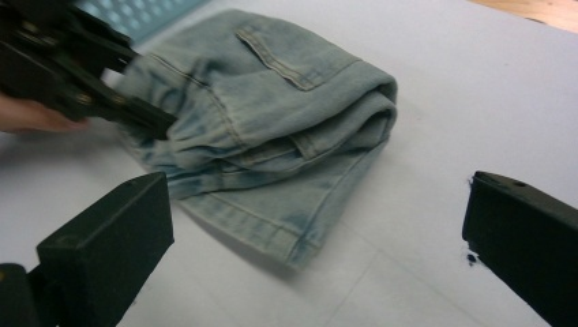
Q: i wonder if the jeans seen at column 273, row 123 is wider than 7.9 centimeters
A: Yes.
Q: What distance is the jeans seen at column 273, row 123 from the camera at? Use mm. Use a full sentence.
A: The depth of the jeans seen at column 273, row 123 is 181 millimeters.
